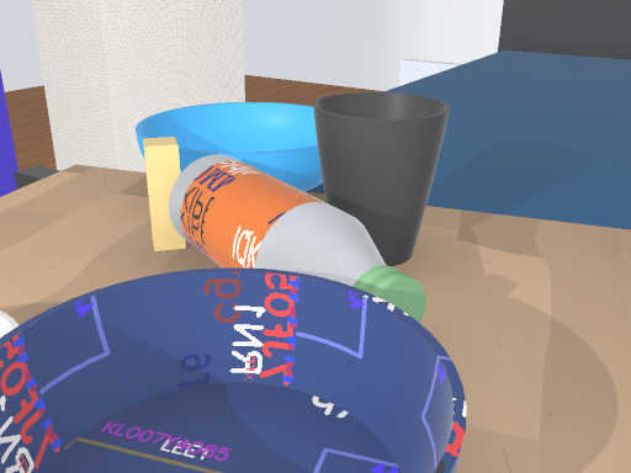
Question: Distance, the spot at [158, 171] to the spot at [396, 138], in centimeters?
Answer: 12.6

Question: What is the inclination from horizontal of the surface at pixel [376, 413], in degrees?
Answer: 74

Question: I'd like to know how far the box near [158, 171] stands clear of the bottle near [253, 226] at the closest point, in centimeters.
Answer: 0.3

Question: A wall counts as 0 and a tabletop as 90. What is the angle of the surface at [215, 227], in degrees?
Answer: 17

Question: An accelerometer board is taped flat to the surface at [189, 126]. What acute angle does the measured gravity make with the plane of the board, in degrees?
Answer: 17

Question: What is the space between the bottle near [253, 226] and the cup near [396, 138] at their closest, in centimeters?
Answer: 1.6

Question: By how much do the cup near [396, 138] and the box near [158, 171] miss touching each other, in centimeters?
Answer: 7.2

